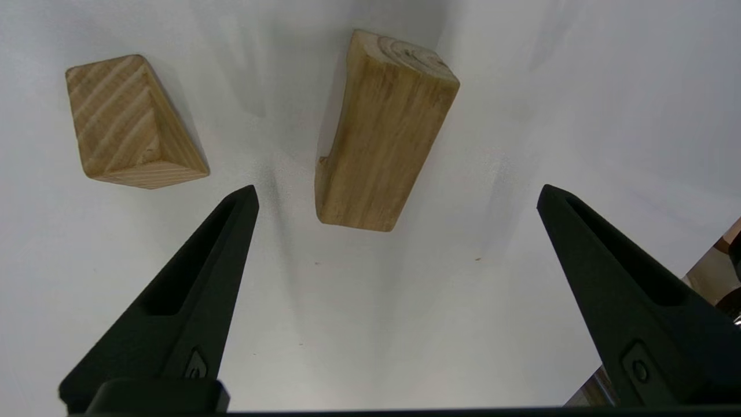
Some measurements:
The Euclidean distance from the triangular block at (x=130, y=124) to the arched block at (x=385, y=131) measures 80 millimeters.
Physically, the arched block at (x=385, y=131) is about 66 millimeters in length.
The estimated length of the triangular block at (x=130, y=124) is 47 millimeters.
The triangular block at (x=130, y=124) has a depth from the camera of 116 millimeters.
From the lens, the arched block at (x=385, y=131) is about 114 millimeters away.
